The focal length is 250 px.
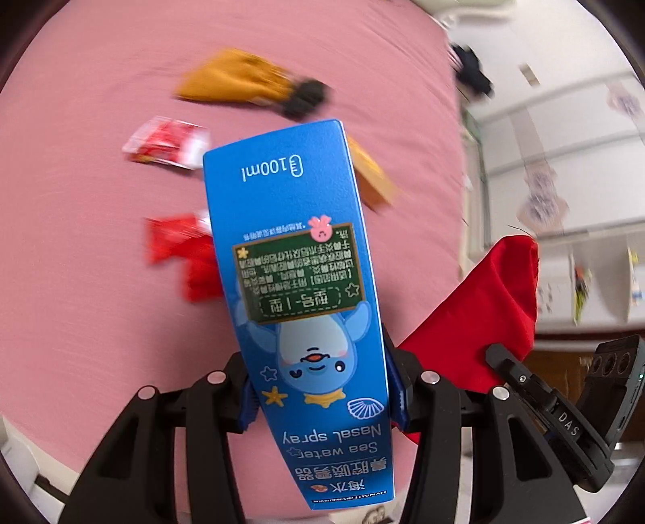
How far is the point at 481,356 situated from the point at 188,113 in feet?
1.266

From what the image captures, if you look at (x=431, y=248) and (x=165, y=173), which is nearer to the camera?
(x=165, y=173)

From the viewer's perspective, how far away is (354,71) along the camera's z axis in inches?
14.45

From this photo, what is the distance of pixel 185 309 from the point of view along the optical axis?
211 millimetres

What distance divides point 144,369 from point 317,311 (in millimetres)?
219

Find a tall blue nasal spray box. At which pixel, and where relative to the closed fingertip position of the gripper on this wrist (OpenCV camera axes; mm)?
(294,274), offset (-8, -33, -60)

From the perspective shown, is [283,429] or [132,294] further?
[132,294]

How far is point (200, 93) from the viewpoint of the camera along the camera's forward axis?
0.218 meters

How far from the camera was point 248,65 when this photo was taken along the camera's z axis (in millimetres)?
223

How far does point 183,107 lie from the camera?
218 millimetres

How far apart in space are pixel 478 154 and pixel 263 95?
6.317ft

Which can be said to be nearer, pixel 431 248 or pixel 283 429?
pixel 283 429

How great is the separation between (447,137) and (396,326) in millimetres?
493

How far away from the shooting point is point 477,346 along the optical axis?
0.155 meters

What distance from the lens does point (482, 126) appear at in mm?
1515

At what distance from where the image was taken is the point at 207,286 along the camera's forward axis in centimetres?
19.4

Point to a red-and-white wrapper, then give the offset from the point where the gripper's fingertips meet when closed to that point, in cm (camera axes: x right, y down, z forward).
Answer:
(169, 145), offset (-15.9, -16.2, 6.4)

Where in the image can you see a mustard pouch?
(238,81)

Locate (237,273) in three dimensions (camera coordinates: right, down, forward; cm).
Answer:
(-2.6, 0.1, 7.0)

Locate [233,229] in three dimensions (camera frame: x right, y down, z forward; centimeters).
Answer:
(-2.6, -1.2, 6.8)
